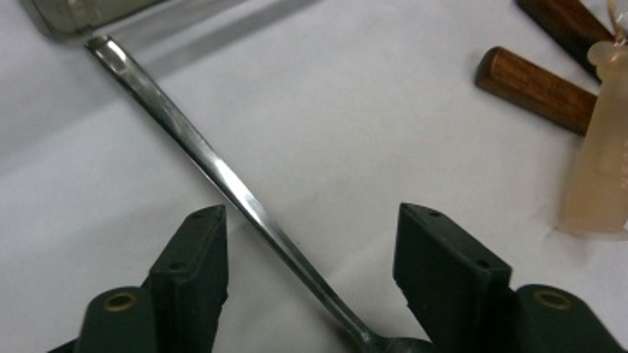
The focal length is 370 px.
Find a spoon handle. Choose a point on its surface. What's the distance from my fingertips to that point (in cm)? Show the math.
Where the fingertips would meet: at (315, 231), depth ~ 11.4 cm
Spoon handle: at (117, 62), depth ~ 12.5 cm
Ahead = object depth - fingertip depth = 12.5 - 11.4 = 1.1 cm
Right of the fingertips ~ -6.5 cm
Down from the fingertips ~ -5.6 cm
Total distance = sqrt(ahead**2 + right**2 + down**2) = sqrt(1.1**2 + (-6.5)**2 + (-5.6)**2) = 8.6 cm
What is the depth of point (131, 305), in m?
0.061
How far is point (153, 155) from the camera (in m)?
0.122
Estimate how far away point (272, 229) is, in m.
0.123
